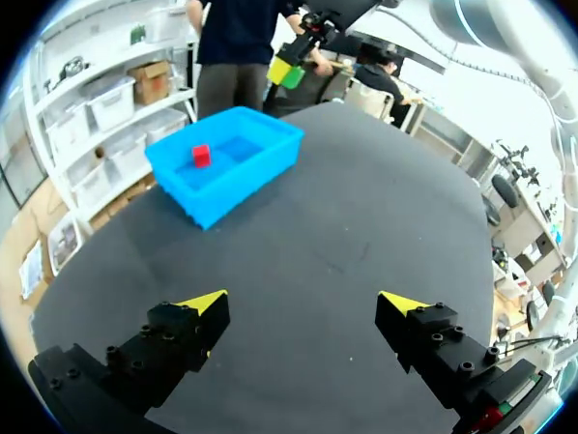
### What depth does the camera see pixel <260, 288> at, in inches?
8.9 in

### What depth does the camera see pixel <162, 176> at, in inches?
9.9 in

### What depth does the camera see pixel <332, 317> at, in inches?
8.4 in

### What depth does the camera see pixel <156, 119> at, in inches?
45.2 in

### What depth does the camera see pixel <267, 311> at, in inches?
8.2 in

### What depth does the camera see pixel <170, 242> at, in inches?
9.6 in

